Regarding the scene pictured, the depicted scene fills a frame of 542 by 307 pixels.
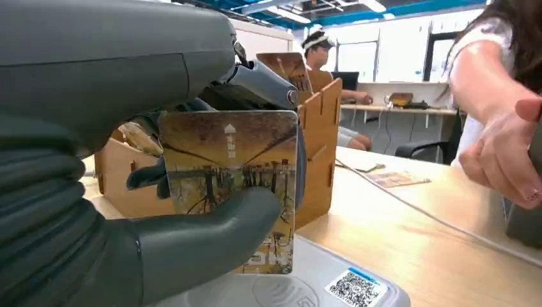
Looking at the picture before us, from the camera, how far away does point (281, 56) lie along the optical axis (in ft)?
0.779

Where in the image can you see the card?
(230, 185)
